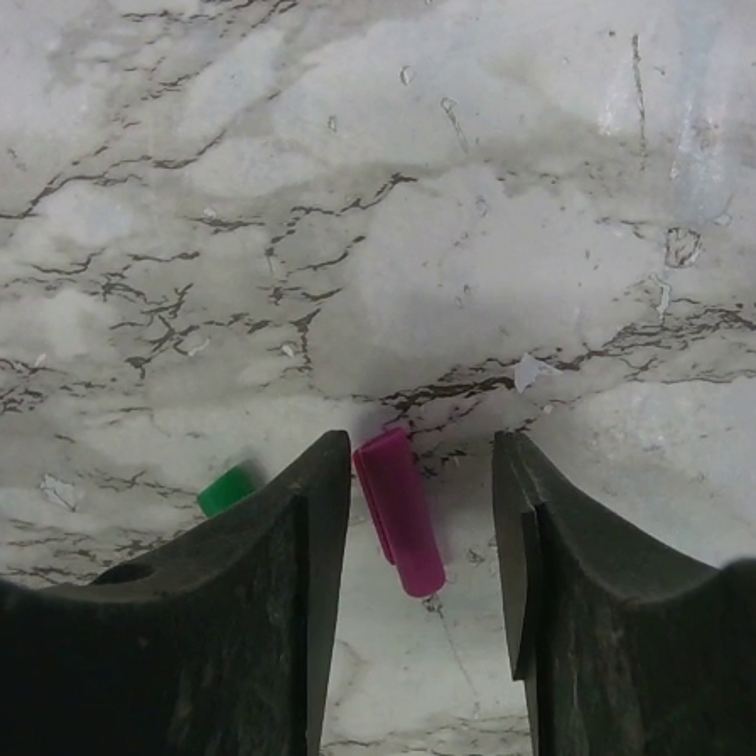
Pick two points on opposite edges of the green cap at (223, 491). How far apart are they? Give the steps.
Physical size: about 1.4 cm
Edge pixels: (200, 507), (251, 474)
Size in the image = sqrt((251 - 200)^2 + (507 - 474)^2) = 61 px
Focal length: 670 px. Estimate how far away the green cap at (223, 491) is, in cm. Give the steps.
Distance from the camera = focal length * physical size / size in the image = 670 * 1.4 / 61 = 15.4 cm
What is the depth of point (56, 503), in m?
0.169
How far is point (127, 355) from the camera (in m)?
0.157
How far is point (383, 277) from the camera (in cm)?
14.9
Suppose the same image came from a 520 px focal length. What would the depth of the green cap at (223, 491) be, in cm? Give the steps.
Distance from the camera = focal length * physical size / size in the image = 520 * 1.4 / 61 = 11.9 cm
